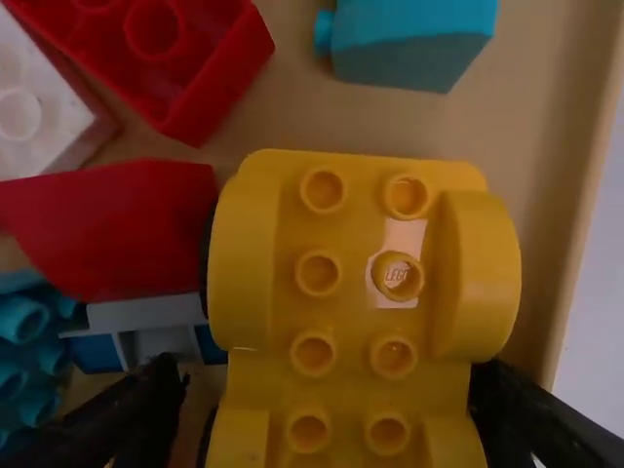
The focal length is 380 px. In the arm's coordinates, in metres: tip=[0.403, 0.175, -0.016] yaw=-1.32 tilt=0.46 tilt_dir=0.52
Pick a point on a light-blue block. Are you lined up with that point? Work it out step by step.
Light-blue block: pixel (408, 44)
Spot straight below the gripper: (322, 375)
Offset right in the image: about 0.021 m
Offset up in the image: about 0.073 m
Image right, in the arm's axes = (cos(yaw), sin(yaw)) = (cos(-1.32), sin(-1.32)) = (0.248, -0.969)
Image up, in the arm's axes = (-sin(yaw), cos(yaw)) = (0.969, 0.248)
Move = offset right * image right + offset up * image up = 0.021 * (0.248, -0.969) + 0.073 * (0.969, 0.248) = (0.076, -0.002) m
New position = tip + move = (0.403, 0.175) + (0.076, -0.002) = (0.479, 0.173) m
Length of the move = sqrt(0.076^2 + (-0.002)^2) = 0.076 m
Lined up (within 0.02 m)? 0.076 >= 0.02, so no
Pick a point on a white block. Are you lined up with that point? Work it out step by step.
White block: pixel (55, 124)
Spot straight below the gripper: (322, 375)
Offset right in the image: about -0.061 m
Offset up in the image: about 0.062 m
Image right, in the arm's axes = (cos(yaw), sin(yaw)) = (cos(-1.32), sin(-1.32)) = (0.248, -0.969)
Image up, in the arm's axes = (-sin(yaw), cos(yaw)) = (0.969, 0.248)
Move = offset right * image right + offset up * image up = -0.061 * (0.248, -0.969) + 0.062 * (0.969, 0.248) = (0.045, 0.074) m
New position = tip + move = (0.403, 0.175) + (0.045, 0.074) = (0.448, 0.249) m
Length of the move = sqrt(0.045^2 + 0.074^2) = 0.087 m
Lined up (within 0.02 m)? 0.087 >= 0.02, so no
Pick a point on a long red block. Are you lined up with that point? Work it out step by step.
Long red block: pixel (113, 231)
Spot straight below the gripper: (322, 375)
Offset right in the image: about -0.038 m
Offset up in the image: about 0.037 m
Image right, in the arm's axes = (cos(yaw), sin(yaw)) = (cos(-1.32), sin(-1.32)) = (0.248, -0.969)
Image up, in the arm's axes = (-sin(yaw), cos(yaw)) = (0.969, 0.248)
Move = offset right * image right + offset up * image up = -0.038 * (0.248, -0.969) + 0.037 * (0.969, 0.248) = (0.026, 0.046) m
New position = tip + move = (0.403, 0.175) + (0.026, 0.046) = (0.429, 0.221) m
Length of the move = sqrt(0.026^2 + 0.046^2) = 0.053 m
Lined up (within 0.02 m)? 0.053 >= 0.02, so no
